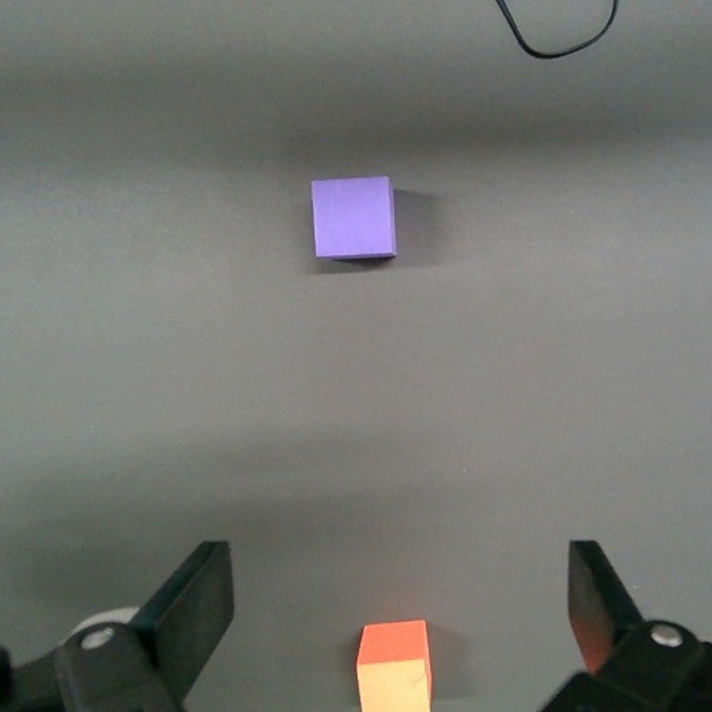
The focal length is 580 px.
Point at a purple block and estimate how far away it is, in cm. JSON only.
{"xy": [355, 221], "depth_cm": 45.3}
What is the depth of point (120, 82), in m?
0.503
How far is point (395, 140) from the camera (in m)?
0.507
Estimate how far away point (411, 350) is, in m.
0.529
